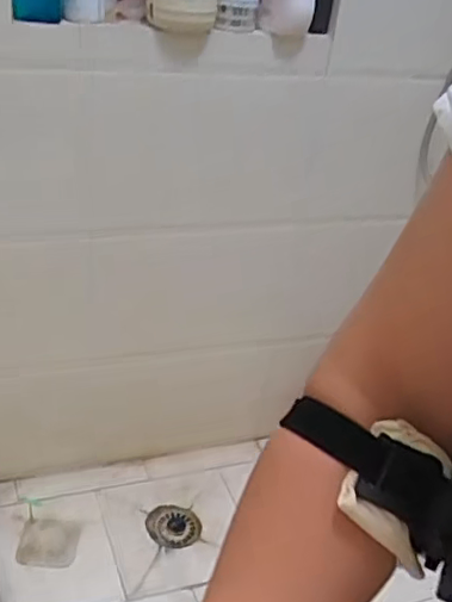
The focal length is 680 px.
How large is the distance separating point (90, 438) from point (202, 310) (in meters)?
0.41

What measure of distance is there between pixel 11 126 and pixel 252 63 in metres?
0.44

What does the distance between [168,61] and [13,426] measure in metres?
0.83

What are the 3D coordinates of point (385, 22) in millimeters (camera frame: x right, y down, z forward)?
(307, -534, 1363)

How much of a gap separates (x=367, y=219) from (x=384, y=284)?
1.28 m

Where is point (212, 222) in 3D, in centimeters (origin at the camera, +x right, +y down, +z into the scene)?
(-2.8, -16.1, 143.1)

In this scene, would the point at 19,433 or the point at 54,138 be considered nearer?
the point at 54,138

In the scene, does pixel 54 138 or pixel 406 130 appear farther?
pixel 406 130

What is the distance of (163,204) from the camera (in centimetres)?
143.2

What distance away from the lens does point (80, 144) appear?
4.295ft

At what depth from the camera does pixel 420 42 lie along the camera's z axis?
56.45 inches

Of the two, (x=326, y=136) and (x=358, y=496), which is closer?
(x=358, y=496)

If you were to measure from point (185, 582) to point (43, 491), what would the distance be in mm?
397

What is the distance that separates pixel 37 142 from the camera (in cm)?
126.9

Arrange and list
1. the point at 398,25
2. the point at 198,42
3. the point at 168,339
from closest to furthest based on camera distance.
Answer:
the point at 198,42
the point at 398,25
the point at 168,339

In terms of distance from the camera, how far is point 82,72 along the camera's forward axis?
1.18m

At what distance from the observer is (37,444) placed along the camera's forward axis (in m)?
1.53

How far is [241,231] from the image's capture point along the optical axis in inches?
57.62

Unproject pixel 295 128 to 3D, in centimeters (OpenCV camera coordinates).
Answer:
(13.7, -34.1, 138.9)

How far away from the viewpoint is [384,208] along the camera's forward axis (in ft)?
5.13

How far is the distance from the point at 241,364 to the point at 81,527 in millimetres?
536

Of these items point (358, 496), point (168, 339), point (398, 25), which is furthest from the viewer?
point (168, 339)

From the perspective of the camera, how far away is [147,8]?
3.767 ft
